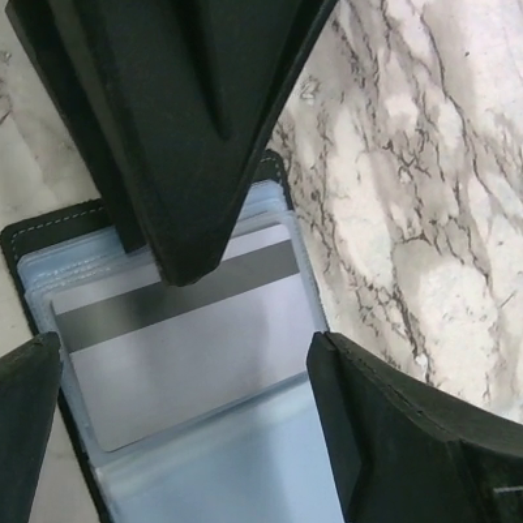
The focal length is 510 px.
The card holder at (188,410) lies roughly 1.7 inches from the fingertips.
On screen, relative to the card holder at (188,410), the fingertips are higher.
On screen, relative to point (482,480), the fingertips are higher.
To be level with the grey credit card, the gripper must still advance 0.4 inches.
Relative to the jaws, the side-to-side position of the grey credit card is 0.4 inches to the left.
